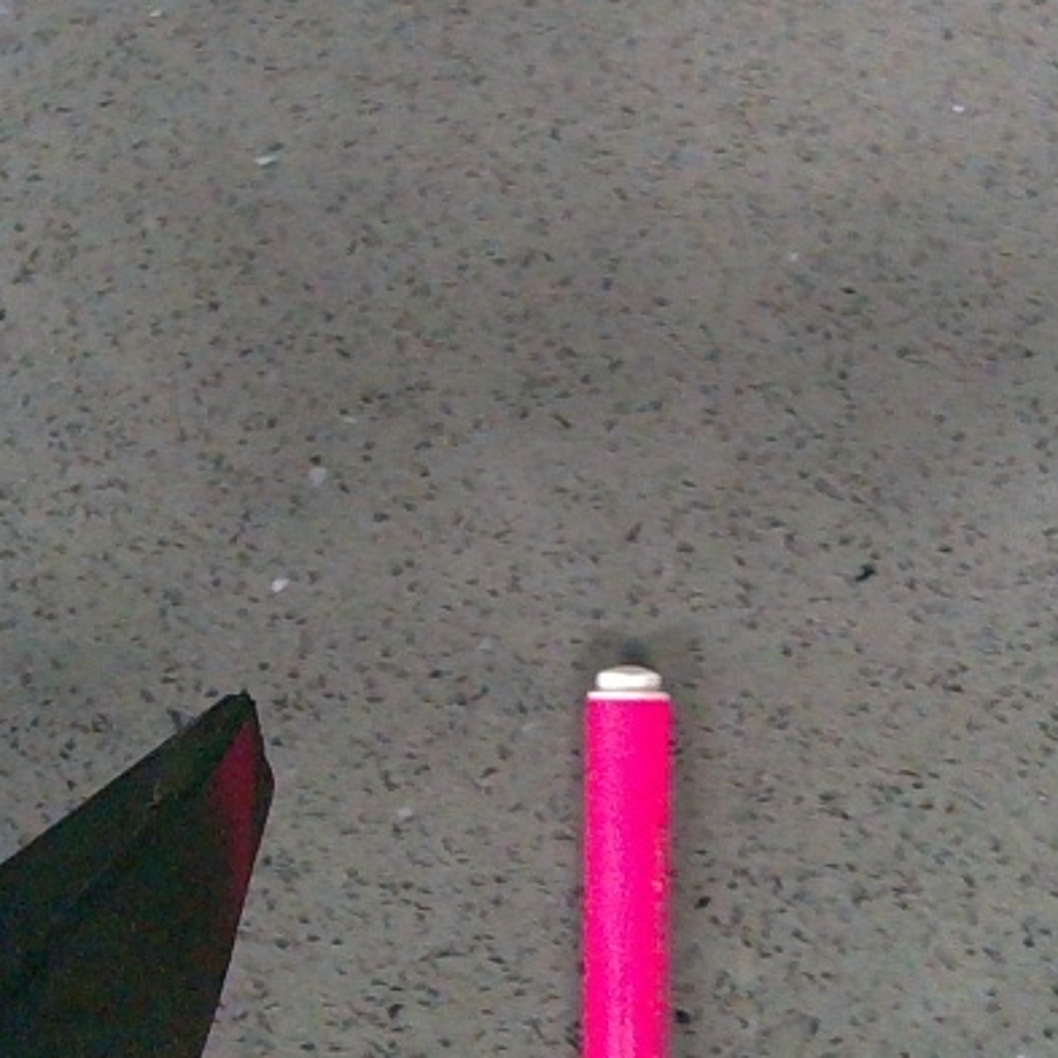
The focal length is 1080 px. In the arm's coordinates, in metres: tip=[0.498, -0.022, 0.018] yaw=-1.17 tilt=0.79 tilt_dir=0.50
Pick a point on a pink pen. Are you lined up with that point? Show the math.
Pink pen: at (625, 895)
Where the gripper would land if lowered straight down: (687, 754)
Offset right in the image: about -0.011 m
Offset up in the image: about -0.024 m
Image right, in the arm's axes = (cos(yaw), sin(yaw)) = (cos(-1.17), sin(-1.17)) = (0.390, -0.921)
Image up, in the arm's axes = (-sin(yaw), cos(yaw)) = (0.921, 0.390)
Move = offset right * image right + offset up * image up = -0.011 * (0.390, -0.921) + (-0.024) * (0.921, 0.390) = (-0.026, 0.001) m
New position = tip + move = (0.498, -0.022) + (-0.026, 0.001) = (0.472, -0.021) m
Distance to move = sqrt((-0.026)^2 + 0.001^2) = 0.026 m
Lined up (within 0.02 m)? 0.026 >= 0.02, so no
